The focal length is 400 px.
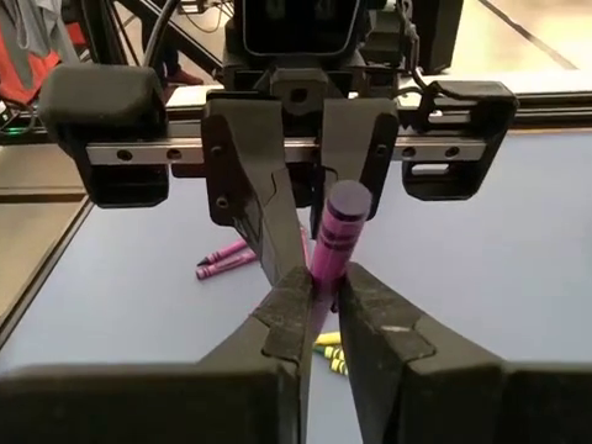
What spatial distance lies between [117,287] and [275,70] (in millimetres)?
301

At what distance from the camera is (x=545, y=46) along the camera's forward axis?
2.993 meters

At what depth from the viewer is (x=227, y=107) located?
144 mm

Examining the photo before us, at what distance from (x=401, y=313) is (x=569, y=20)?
433.4cm

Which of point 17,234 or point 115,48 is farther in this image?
point 17,234

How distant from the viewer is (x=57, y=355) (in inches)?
12.95

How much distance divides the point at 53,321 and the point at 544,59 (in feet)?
11.085

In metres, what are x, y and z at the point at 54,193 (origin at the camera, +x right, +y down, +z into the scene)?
(-1.199, -0.144, 1.947)

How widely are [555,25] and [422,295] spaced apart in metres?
3.925

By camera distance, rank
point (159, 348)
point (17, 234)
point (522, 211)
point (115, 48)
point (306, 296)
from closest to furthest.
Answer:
point (306, 296), point (159, 348), point (522, 211), point (115, 48), point (17, 234)

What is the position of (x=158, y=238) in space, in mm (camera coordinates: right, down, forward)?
(-150, 18, 432)

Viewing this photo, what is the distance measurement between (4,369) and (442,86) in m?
0.382

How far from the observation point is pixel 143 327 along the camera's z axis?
1.135 feet

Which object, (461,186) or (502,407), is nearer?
(502,407)

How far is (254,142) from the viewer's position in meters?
0.146

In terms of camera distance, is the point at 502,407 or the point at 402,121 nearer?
the point at 502,407

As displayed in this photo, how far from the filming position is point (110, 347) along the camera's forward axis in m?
0.333

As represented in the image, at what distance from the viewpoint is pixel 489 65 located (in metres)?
2.806

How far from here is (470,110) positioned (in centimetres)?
17.8

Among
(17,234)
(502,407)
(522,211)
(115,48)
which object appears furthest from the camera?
(17,234)

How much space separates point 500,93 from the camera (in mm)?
163

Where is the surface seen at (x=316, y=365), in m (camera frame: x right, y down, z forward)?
(0.016, 0.111, 0.313)

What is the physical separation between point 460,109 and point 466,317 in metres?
0.217
